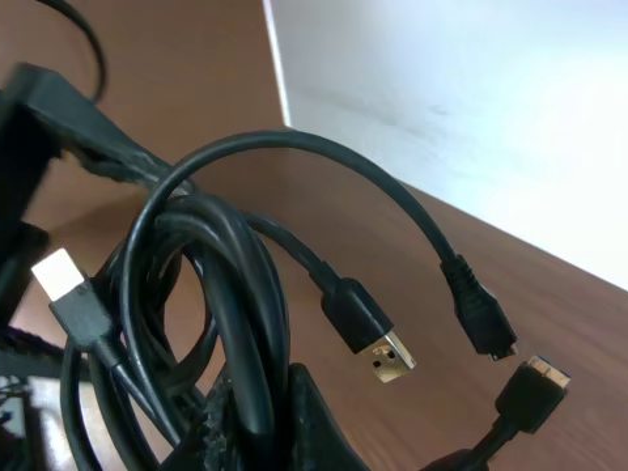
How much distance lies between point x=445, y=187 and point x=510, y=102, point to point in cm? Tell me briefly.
roughly 20.5 centimeters
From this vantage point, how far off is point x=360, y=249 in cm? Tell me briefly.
Roughly 73.5 centimeters from the viewpoint.
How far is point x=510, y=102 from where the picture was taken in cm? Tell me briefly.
It's about 61.5 centimeters away.
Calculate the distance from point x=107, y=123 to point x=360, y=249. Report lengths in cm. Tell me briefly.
~59.0 centimeters
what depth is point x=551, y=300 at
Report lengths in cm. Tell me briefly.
60.4 centimeters, roughly.
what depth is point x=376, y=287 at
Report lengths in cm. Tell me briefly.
It's roughly 66.0 centimeters from the lens.
